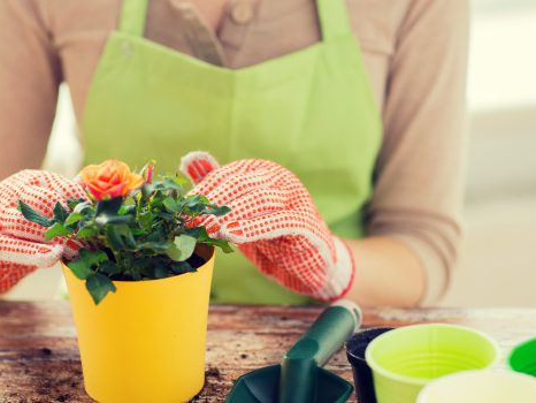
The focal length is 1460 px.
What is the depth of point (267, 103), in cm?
145.4
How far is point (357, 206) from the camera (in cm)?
152.1
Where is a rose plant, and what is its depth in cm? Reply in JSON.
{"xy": [129, 227], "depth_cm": 104.1}
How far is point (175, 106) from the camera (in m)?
1.463
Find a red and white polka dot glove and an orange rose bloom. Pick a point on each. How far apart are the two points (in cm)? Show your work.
Red and white polka dot glove: pixel (273, 225), depth: about 115.7 cm
Orange rose bloom: pixel (109, 180), depth: about 103.2 cm
Difference in the image plane: about 12.7 cm
Depth difference = 115.7 - 103.2 = 12.5 cm
Total distance = sqrt(difference in the image plane^2 + depth difference^2) = sqrt(12.7^2 + 12.5^2) = 17.8 cm
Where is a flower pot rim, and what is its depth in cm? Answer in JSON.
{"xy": [197, 250], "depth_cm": 112.6}
